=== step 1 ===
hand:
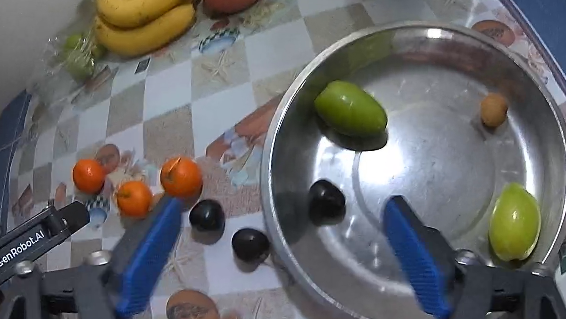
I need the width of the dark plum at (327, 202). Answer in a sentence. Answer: To grasp the dark plum at (327, 202), the gripper must open about 26 mm.
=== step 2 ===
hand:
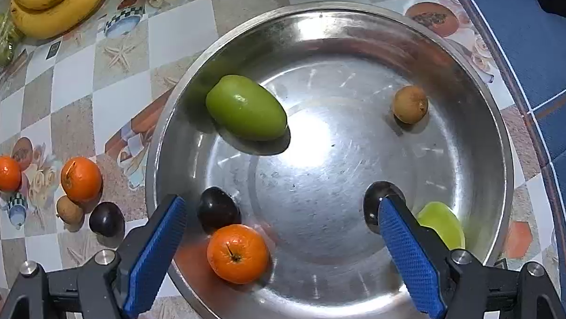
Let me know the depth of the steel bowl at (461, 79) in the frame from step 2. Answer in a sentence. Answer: The distance from the camera to the steel bowl at (461, 79) in the frame from step 2 is 169 mm.
